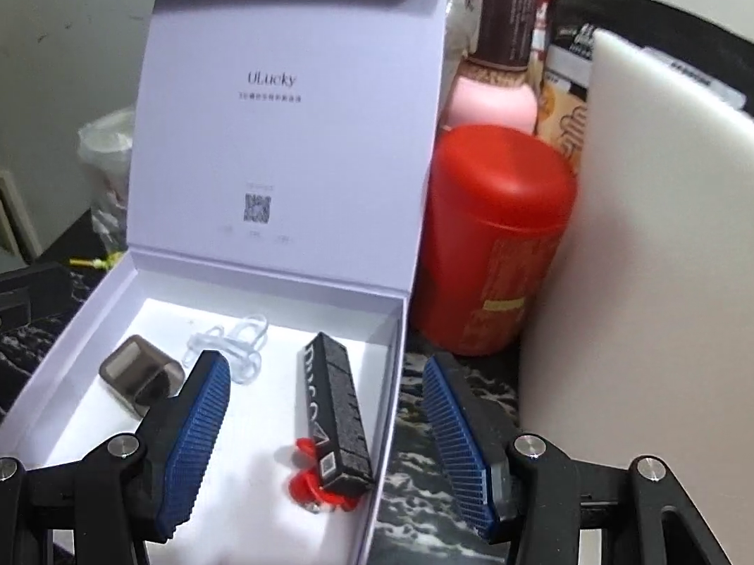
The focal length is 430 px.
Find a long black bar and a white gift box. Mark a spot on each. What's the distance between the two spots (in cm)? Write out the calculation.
Long black bar: at (335, 412), depth ≈ 23.5 cm
White gift box: at (39, 398), depth ≈ 22.9 cm
Gap in the image plane ≈ 19.5 cm
Depth gap = 23.5 − 22.9 = 0.6 cm
Straight-line distance = √(gap in the image plane² + depth gap²) = √(19.5² + 0.6²) = 19.5 cm
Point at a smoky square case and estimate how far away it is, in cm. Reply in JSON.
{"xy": [138, 363], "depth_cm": 26.4}
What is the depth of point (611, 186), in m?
0.18
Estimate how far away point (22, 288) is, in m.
0.12
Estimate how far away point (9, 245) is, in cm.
81.6
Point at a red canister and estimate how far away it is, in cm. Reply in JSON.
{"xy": [490, 236], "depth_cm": 24.4}
